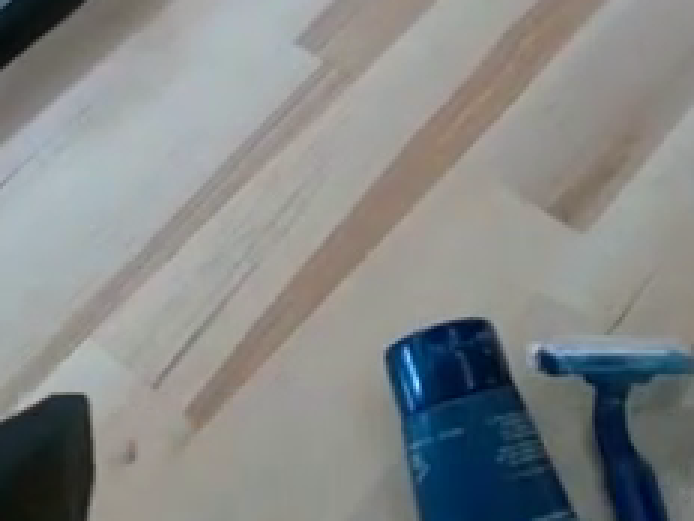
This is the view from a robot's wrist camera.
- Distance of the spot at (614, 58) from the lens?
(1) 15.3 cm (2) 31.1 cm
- (2)
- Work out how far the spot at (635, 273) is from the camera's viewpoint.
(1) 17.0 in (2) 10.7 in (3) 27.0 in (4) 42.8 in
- (2)
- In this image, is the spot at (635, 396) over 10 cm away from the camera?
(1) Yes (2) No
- (1)
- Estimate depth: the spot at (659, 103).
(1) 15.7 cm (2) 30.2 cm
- (2)
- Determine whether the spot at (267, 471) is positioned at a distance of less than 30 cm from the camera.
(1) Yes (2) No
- (1)
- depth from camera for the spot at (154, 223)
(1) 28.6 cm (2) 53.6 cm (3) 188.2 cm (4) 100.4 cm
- (1)
